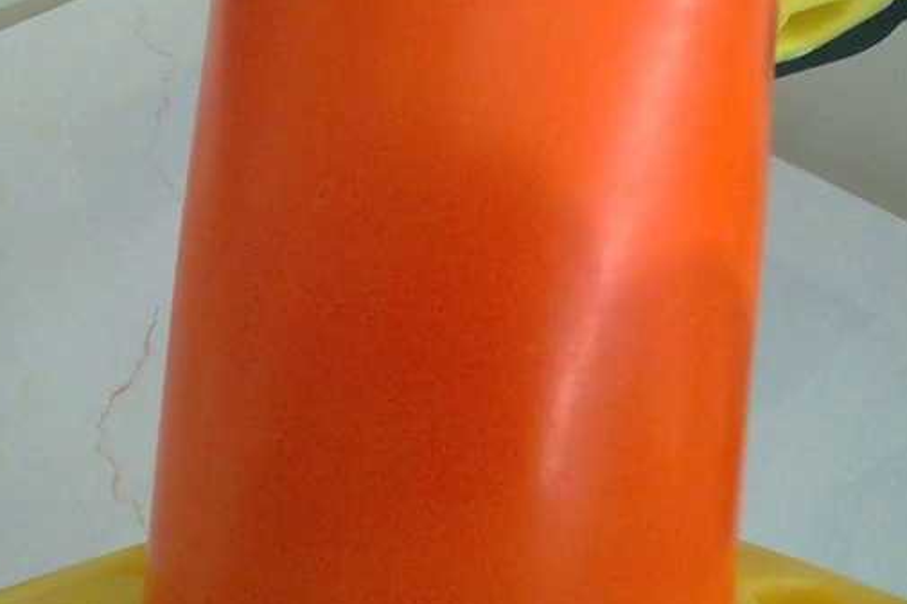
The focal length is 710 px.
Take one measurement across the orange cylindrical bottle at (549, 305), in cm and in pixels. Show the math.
Real span ≈ 5.1 cm
Edge pixels: (179, 276), (751, 322)
Span in the image = √((751 − 179)² + (322 − 276)²) = 574 px
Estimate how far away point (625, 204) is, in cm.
5.4
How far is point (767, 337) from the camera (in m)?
0.404
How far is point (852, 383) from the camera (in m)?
0.395
